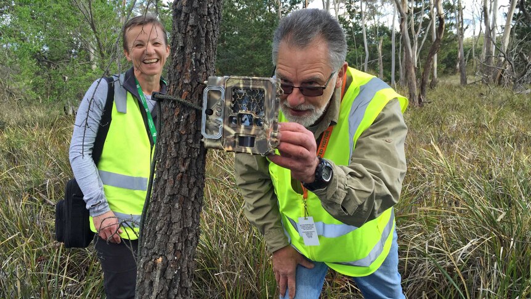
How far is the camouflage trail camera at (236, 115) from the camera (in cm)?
108.6
